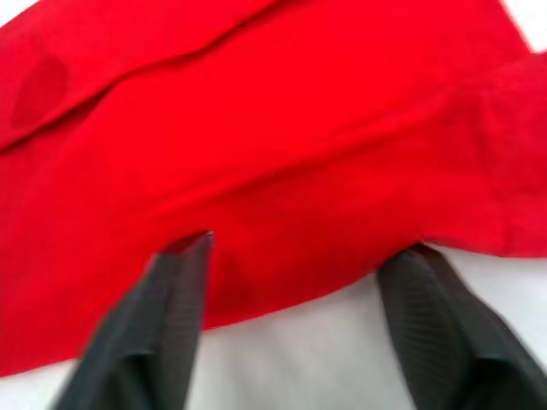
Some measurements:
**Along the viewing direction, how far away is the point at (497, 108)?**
About 87 millimeters

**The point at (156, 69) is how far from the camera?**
About 146 millimeters

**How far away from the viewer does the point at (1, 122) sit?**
About 185 millimeters

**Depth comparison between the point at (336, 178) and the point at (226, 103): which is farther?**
The point at (226, 103)

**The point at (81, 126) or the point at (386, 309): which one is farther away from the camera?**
The point at (81, 126)

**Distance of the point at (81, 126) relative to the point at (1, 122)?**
About 63 millimeters

